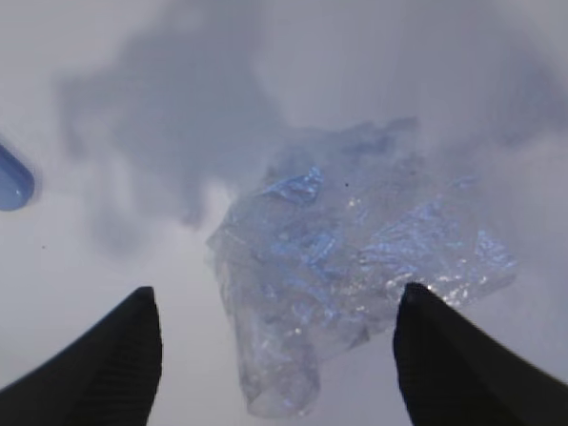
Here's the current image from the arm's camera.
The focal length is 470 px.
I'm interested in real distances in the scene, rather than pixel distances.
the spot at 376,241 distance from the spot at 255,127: 6 cm
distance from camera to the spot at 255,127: 15 cm
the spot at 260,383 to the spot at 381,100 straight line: 12 cm
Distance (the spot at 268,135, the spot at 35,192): 8 cm
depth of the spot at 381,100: 15 cm
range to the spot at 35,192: 16 cm
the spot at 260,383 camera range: 19 cm
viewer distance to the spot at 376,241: 17 cm
